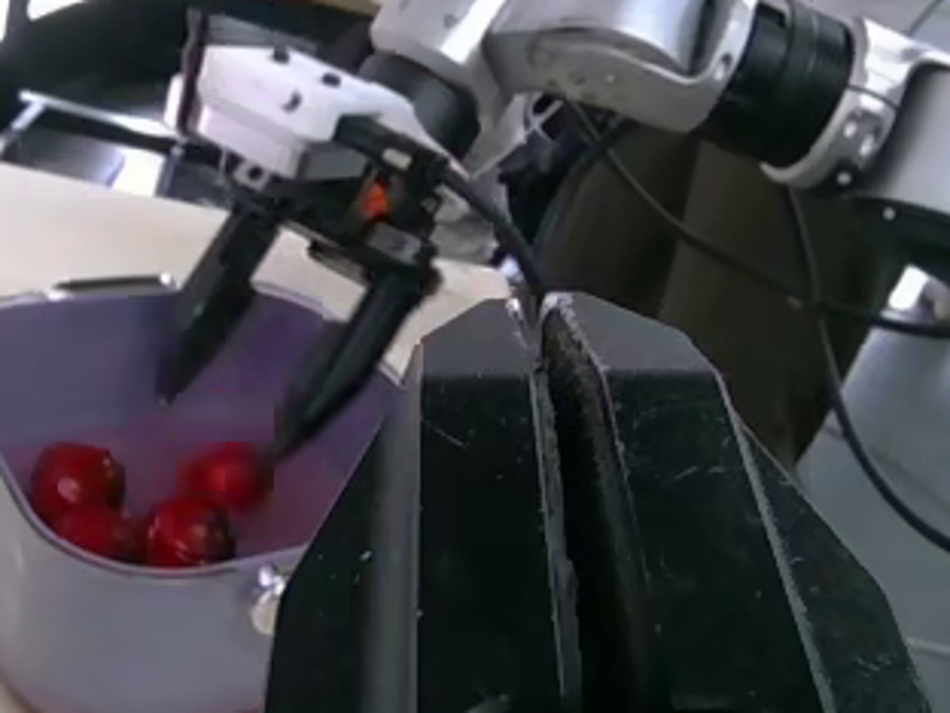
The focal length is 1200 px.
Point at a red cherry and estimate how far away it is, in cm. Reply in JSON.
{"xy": [187, 528], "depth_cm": 36.3}
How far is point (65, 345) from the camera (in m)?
0.399
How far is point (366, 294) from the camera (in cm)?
37.2
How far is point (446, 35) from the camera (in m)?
0.386
